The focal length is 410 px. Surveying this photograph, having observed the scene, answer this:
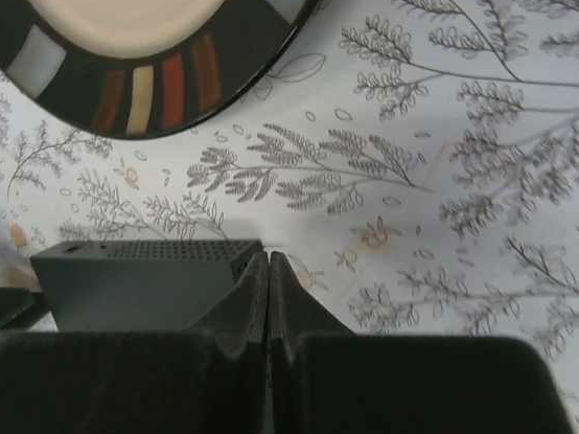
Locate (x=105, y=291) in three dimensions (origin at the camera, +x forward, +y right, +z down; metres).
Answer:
(0.222, -0.102, 0.041)

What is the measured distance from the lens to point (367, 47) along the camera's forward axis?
0.141m

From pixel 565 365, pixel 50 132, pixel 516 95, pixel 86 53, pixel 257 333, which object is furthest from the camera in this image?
pixel 50 132

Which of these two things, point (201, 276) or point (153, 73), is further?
point (201, 276)

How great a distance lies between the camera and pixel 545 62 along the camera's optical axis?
0.396ft

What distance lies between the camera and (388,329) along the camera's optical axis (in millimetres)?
177

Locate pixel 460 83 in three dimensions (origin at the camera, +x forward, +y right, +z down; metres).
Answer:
(0.132, 0.055, -0.043)

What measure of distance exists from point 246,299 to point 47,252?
0.203 metres

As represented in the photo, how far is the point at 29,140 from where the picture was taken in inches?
9.76

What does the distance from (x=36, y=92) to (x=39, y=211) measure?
113 millimetres

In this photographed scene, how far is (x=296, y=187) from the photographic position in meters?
0.173

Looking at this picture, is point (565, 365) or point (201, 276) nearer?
point (565, 365)

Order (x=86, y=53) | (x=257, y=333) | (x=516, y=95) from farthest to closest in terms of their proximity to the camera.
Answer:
(x=86, y=53) > (x=516, y=95) > (x=257, y=333)

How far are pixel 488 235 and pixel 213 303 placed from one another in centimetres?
11.7

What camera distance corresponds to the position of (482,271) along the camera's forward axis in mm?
151

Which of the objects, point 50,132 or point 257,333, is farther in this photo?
point 50,132

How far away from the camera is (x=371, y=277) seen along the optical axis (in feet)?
0.565

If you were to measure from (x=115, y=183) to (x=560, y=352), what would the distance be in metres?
0.218

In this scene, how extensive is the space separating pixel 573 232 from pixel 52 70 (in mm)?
217

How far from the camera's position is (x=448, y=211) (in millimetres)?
148

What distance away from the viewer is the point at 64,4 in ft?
0.576

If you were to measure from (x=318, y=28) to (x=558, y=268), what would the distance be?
0.116 m

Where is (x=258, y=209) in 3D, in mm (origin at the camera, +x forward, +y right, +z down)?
(186, -14, -3)
